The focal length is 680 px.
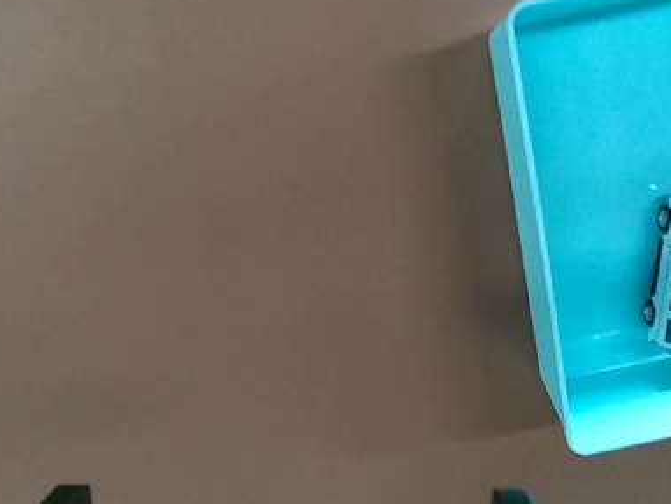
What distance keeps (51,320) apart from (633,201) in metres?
0.49

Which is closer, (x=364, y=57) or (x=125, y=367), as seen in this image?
(x=364, y=57)

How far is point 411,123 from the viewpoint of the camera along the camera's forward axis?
0.53 m

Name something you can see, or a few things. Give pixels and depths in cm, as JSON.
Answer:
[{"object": "bin", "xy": [533, 255], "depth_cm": 49.7}]

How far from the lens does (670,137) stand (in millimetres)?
536

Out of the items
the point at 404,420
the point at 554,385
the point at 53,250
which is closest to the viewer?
the point at 554,385

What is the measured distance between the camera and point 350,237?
553 mm

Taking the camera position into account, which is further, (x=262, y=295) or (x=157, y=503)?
(x=157, y=503)

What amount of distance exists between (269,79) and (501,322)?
274 millimetres

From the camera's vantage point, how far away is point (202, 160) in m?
0.54

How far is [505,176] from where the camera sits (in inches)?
21.35

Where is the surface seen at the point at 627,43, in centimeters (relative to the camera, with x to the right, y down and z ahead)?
(22.4, -16.0, 51.7)

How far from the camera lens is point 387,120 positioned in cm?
53.1

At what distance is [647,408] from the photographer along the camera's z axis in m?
0.53

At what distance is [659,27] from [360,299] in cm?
31.4

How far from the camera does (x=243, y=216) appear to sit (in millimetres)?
548

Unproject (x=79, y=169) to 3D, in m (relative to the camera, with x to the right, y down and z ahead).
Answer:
(-0.202, -0.065, 0.539)

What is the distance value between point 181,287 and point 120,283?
5.1 centimetres
